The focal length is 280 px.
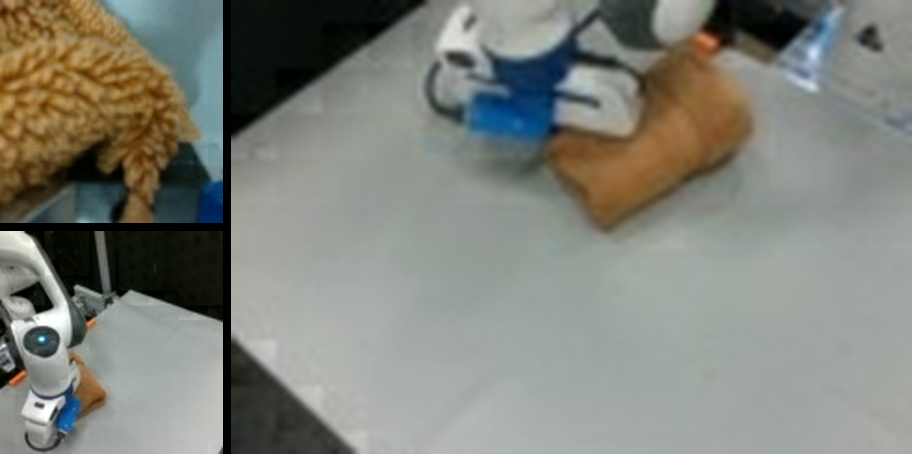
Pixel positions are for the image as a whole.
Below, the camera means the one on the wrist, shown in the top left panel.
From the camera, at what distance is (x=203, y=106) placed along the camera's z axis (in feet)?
0.35

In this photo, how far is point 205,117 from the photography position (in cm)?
10.9

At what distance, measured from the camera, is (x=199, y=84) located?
107 millimetres
